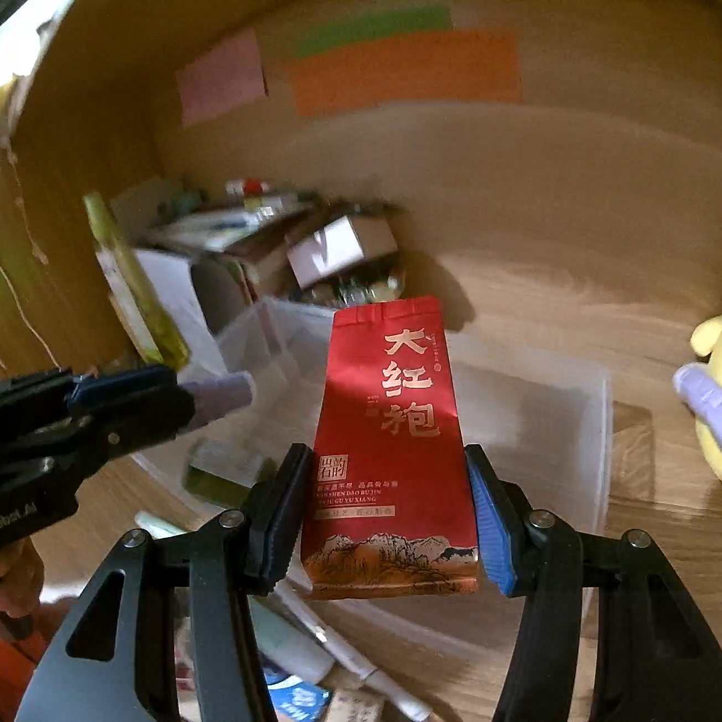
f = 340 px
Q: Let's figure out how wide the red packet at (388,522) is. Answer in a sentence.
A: The span of the red packet at (388,522) from edge to edge is 51 mm.
